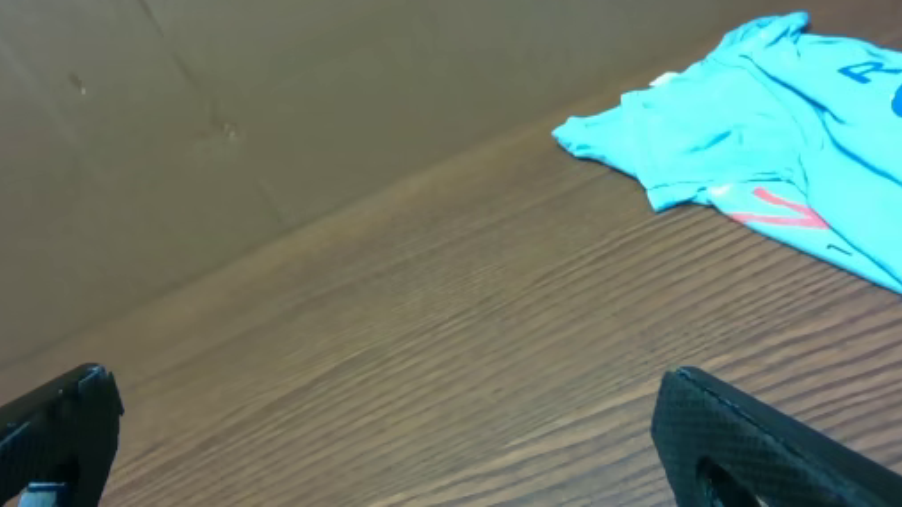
| the light blue T-shirt located at x=796, y=134 lateral side vs the fingertips | right |
| remaining gripper advance to the light blue T-shirt located at x=796, y=134 (inches) | 12.1 |
